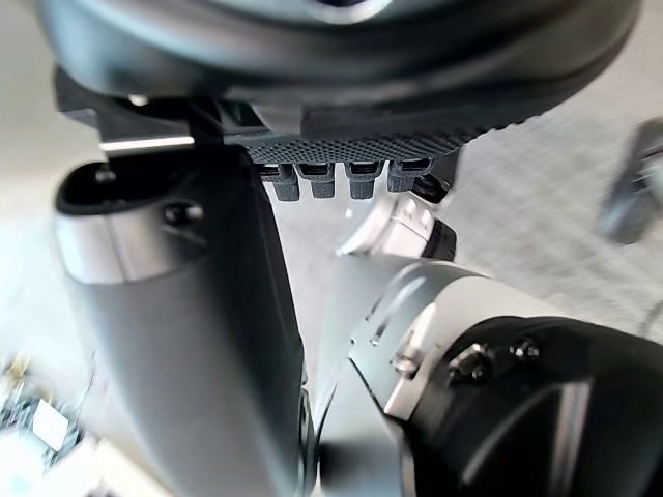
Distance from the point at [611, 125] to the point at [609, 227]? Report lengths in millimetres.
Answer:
183 mm
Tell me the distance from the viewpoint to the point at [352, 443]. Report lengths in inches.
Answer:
Looks like 3.4 in.
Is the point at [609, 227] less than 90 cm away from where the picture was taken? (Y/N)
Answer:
Y
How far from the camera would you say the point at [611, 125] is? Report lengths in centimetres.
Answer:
It's 53.7 cm away.
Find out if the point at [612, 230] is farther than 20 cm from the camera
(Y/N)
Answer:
Y
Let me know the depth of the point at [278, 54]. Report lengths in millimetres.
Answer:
Roughly 41 mm from the viewpoint.
